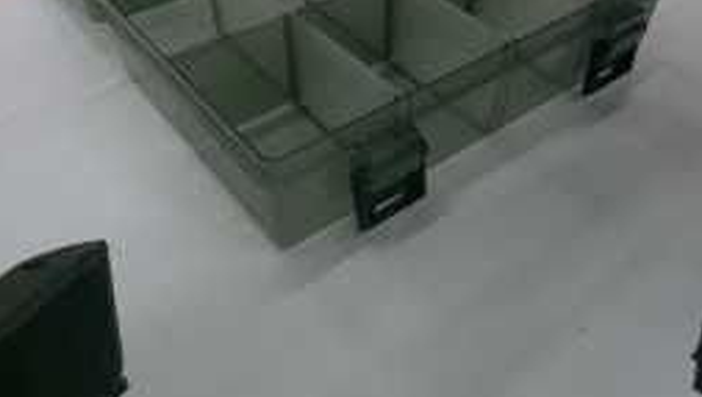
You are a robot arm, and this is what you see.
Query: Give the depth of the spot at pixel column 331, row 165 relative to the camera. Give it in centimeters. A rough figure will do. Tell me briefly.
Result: The range from the camera to the spot at pixel column 331, row 165 is 18 cm.
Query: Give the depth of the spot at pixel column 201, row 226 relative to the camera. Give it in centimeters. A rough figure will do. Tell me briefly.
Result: The range from the camera to the spot at pixel column 201, row 226 is 20 cm.
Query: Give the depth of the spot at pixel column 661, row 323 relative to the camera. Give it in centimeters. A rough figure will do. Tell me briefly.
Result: The range from the camera to the spot at pixel column 661, row 323 is 18 cm.
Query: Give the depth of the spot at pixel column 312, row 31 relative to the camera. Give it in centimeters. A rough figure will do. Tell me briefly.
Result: The range from the camera to the spot at pixel column 312, row 31 is 21 cm.
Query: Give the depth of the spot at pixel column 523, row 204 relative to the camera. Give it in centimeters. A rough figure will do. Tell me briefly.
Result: The range from the camera to the spot at pixel column 523, row 204 is 21 cm.
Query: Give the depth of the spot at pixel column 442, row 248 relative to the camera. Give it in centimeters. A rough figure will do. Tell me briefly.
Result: The range from the camera to the spot at pixel column 442, row 248 is 20 cm.
